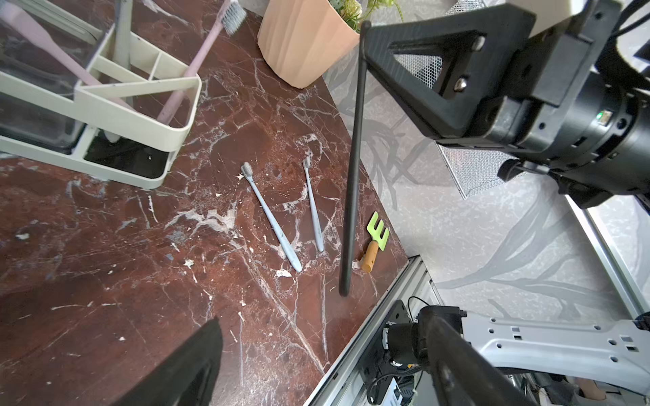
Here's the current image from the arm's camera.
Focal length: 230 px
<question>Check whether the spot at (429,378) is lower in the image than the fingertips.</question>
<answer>yes</answer>
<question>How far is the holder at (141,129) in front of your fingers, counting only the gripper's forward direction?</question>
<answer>13.4 cm</answer>
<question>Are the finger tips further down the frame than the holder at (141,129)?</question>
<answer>yes</answer>
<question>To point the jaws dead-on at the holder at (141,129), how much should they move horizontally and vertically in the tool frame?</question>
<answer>left 15.3 cm / up 5.2 cm</answer>
